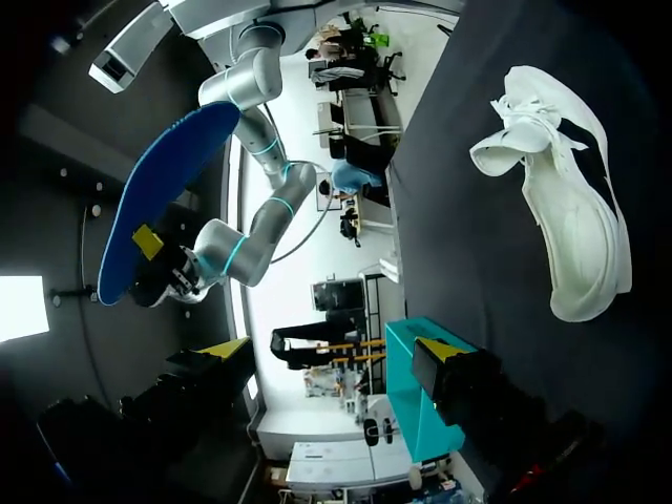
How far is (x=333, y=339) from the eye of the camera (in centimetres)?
237.5

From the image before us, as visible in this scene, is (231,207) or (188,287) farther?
(231,207)

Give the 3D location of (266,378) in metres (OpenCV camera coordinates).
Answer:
(-1.149, 2.039, 3.220)

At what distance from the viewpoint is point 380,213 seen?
3175mm

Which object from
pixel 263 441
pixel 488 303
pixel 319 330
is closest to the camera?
pixel 488 303

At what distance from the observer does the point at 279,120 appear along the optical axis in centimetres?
325.8

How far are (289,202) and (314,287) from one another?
2.40 metres

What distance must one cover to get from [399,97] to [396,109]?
25.6 centimetres

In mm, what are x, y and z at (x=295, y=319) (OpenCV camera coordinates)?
(-580, 930, 3196)

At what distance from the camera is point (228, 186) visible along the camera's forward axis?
9.596 ft

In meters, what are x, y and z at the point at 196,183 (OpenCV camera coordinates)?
(-2.165, -1.171, 2.870)

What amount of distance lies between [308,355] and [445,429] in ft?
6.96

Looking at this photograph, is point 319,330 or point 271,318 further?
point 271,318

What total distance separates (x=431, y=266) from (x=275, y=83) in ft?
2.09

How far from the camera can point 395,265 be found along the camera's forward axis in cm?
259.9

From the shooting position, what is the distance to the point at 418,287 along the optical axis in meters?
0.75

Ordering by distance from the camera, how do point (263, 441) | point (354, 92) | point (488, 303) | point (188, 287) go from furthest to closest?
point (354, 92) → point (263, 441) → point (488, 303) → point (188, 287)

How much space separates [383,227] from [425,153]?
95.03 inches

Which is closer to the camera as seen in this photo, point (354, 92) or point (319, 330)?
point (319, 330)

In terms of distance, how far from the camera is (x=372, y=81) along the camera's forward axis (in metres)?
2.12

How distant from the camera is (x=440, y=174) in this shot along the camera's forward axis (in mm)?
492

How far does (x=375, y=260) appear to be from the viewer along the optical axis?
10.383 ft

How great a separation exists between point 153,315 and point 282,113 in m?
3.72
